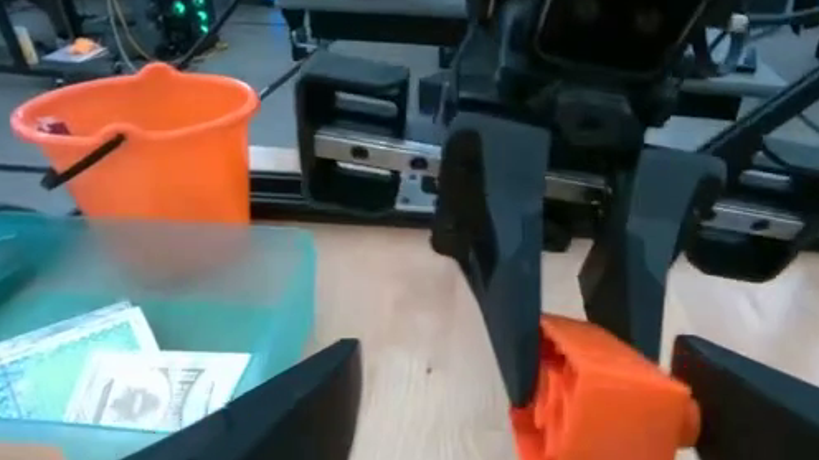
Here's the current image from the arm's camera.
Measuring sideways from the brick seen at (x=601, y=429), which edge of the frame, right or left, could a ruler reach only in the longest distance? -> left
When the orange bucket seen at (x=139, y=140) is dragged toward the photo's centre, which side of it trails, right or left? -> left
